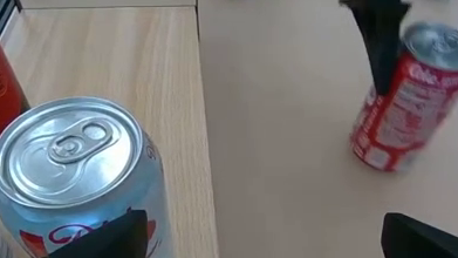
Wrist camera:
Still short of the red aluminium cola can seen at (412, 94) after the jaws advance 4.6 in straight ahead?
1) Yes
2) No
1) Yes

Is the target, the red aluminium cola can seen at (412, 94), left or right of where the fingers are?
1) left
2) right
2) right

